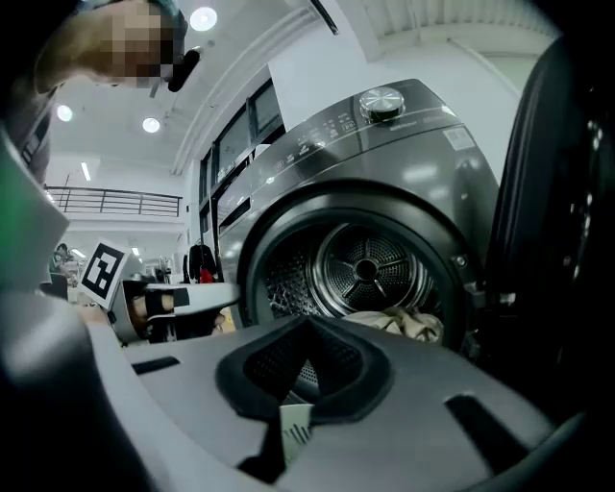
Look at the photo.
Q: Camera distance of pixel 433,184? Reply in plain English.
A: Somewhere near 0.4 feet.
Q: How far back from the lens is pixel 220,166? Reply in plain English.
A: Looks like 10.5 feet.
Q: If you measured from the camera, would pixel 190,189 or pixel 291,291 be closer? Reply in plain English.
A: Pixel 291,291, it seems.
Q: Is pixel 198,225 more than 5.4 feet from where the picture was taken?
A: yes
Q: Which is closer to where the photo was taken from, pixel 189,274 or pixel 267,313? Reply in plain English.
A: Pixel 267,313 is closer to the camera.
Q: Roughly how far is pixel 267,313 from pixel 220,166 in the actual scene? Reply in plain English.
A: Roughly 13.8 feet in a straight line.
